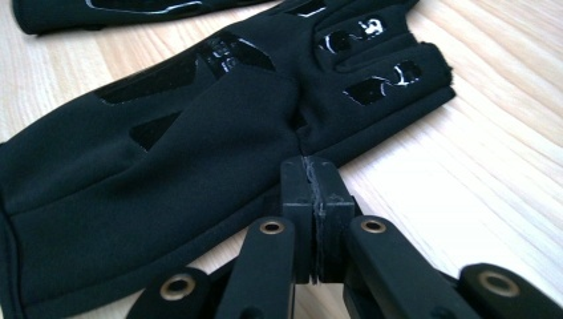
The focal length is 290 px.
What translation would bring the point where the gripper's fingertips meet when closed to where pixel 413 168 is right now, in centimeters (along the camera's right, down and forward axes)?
(4.4, -0.3, 0.2)

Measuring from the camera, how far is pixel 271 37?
5.37 inches

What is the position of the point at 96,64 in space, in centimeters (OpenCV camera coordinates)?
(-10.2, -5.2, 15.8)

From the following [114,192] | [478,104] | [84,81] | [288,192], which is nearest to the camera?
[288,192]

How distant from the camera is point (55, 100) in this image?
0.15 metres

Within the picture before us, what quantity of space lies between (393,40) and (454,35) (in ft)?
0.12

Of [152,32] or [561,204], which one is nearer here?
[561,204]

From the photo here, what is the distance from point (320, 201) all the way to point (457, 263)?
62 mm

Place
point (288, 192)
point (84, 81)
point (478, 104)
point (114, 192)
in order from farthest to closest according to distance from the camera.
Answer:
1. point (84, 81)
2. point (478, 104)
3. point (114, 192)
4. point (288, 192)

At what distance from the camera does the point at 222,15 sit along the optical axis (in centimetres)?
16.5

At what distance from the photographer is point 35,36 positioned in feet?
0.57

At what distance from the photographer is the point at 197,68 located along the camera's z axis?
0.13 meters

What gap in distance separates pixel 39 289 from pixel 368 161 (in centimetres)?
11.4

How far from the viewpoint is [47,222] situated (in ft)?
0.32

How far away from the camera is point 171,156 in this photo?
0.10 meters

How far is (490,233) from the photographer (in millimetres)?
101

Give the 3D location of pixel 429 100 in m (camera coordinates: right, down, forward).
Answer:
(0.055, -0.022, 0.106)

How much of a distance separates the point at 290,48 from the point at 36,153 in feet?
0.36

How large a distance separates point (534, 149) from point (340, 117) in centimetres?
7.9

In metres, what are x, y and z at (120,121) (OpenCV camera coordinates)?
(-0.066, -0.015, 0.117)

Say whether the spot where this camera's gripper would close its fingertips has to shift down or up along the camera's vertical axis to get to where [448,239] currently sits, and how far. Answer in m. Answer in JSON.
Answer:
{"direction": "down", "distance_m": 0.022}

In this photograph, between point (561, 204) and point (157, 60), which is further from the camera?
point (157, 60)

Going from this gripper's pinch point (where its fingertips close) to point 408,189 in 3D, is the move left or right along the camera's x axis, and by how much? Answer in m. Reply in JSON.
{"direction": "right", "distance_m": 0.040}

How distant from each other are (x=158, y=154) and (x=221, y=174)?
0.02m

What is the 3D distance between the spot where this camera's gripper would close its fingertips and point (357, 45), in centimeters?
6.7

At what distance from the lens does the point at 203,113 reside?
108 mm

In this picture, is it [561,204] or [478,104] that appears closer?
[561,204]
